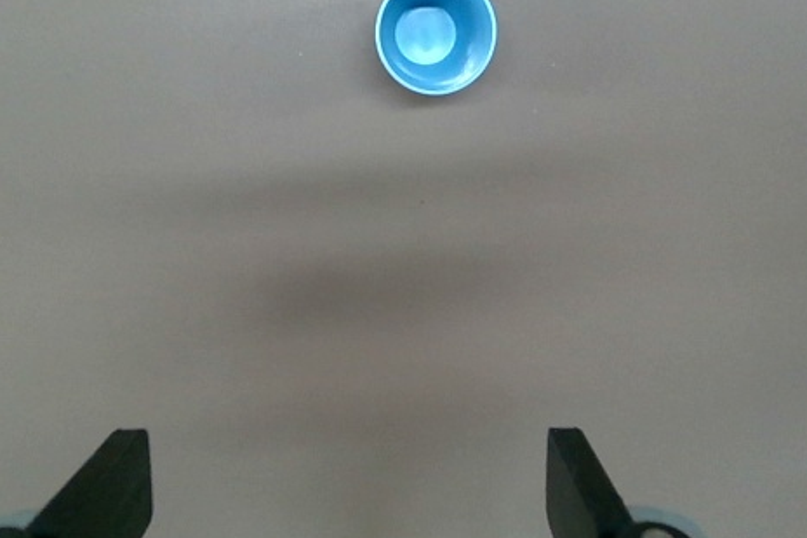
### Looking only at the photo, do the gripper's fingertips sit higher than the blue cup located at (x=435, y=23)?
no

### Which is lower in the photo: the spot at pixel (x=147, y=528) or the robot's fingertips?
the spot at pixel (x=147, y=528)

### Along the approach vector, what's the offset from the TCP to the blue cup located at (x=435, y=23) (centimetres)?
37.9

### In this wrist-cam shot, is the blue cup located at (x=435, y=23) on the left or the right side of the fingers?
right

